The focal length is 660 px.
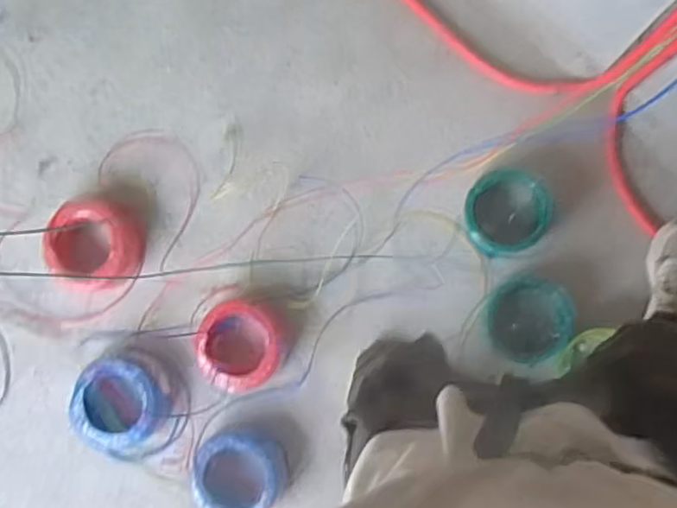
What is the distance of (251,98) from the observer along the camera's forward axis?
152.6cm

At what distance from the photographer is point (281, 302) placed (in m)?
1.46

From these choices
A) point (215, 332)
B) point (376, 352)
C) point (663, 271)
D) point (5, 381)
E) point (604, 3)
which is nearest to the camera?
point (376, 352)

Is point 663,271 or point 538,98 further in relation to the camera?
point 538,98

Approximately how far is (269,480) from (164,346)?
1.242ft

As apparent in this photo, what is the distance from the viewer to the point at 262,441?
4.674 feet

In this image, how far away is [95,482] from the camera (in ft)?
5.17

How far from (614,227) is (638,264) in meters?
0.09

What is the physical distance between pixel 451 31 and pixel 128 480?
128.1 centimetres

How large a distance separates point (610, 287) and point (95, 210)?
113.6cm

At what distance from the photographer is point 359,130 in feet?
4.85

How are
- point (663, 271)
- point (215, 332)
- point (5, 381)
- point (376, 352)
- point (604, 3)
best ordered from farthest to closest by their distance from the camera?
point (5, 381)
point (215, 332)
point (663, 271)
point (604, 3)
point (376, 352)

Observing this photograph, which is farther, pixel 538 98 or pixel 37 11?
pixel 37 11

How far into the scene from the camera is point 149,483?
60.86 inches

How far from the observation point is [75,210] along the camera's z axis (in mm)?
1503

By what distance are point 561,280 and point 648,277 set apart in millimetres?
163

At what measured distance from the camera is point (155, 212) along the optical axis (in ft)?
5.05

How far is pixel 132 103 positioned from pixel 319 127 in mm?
471

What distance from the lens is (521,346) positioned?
4.517ft

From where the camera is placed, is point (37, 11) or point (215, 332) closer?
point (215, 332)

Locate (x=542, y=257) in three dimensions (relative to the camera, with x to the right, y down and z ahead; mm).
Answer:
(423, 8, 1371)

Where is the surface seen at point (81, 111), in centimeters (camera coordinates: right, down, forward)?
(-61.8, -34.4, 159.2)

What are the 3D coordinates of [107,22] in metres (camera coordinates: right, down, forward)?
(-0.559, -0.561, 1.601)
